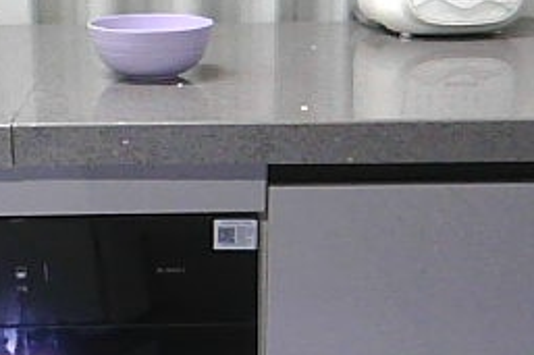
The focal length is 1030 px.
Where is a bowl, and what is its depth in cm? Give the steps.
Pixel: (146, 46)
Opposite edges: (94, 46), (204, 46)
Size in pixels = 204 - 94 = 110 px
Actual size ≈ 11.6 cm
Depth = focal length · actual size / size in pixels = 1030 · 11.6 / 110 = 108.6 cm
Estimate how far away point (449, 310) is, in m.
0.962
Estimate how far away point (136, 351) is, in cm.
97.4
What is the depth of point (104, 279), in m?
0.954
